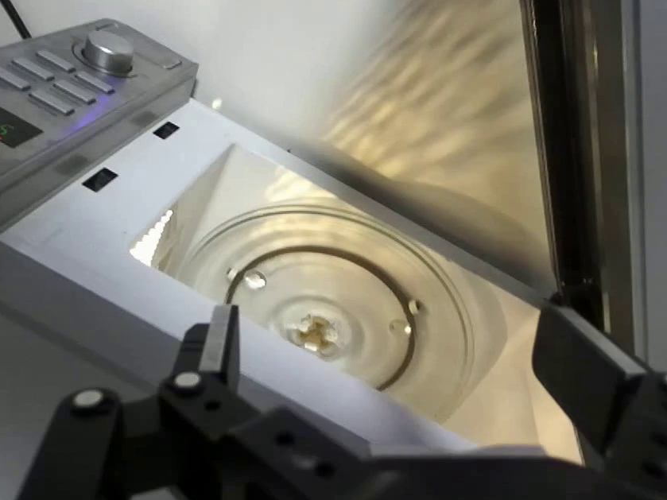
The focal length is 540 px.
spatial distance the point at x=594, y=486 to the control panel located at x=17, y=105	29.3 centimetres
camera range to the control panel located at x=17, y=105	26.7 centimetres
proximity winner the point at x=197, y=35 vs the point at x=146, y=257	the point at x=146, y=257
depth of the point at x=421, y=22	39.6 centimetres
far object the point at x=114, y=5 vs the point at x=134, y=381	the point at x=114, y=5
